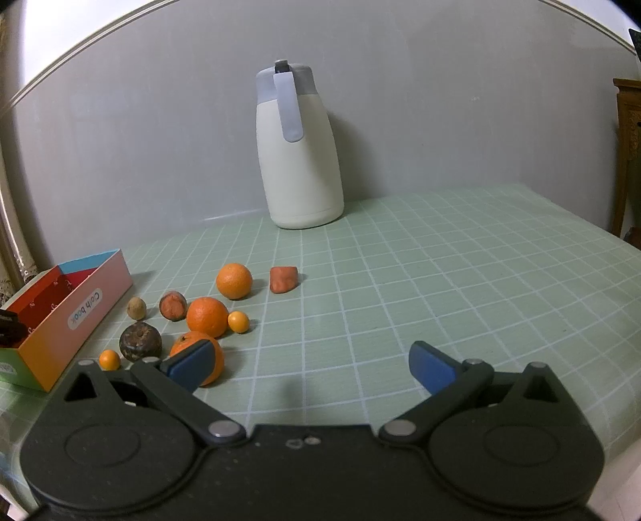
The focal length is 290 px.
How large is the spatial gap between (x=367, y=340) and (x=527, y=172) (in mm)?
631

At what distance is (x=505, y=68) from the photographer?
1.438ft

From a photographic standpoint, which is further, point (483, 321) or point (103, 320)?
point (103, 320)

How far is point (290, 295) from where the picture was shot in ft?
0.999

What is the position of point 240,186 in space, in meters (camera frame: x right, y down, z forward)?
(-0.146, -0.173, 0.569)

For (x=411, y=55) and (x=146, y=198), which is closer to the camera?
(x=411, y=55)

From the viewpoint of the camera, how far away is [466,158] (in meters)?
0.539

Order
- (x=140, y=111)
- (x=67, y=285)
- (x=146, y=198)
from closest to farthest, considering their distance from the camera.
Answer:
(x=67, y=285) → (x=140, y=111) → (x=146, y=198)

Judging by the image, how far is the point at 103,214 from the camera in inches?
22.94

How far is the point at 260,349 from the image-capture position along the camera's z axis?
0.771 feet

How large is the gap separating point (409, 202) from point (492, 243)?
8.37 inches

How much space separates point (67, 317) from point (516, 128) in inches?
33.95

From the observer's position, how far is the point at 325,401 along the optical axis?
0.177 metres

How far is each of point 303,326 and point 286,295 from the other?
57 mm

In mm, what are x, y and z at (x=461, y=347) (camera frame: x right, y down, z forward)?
(108, 54, 195)

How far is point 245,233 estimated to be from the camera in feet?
1.655

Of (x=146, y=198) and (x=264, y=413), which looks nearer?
(x=264, y=413)

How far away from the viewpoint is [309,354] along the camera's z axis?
0.728 ft

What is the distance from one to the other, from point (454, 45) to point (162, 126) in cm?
63.1

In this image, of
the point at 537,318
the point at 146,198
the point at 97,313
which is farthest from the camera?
the point at 146,198

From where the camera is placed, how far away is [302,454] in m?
0.050

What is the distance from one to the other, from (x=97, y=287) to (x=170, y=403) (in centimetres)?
34.6

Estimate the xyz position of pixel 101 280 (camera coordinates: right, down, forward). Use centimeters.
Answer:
(-27.8, 1.1, 32.0)
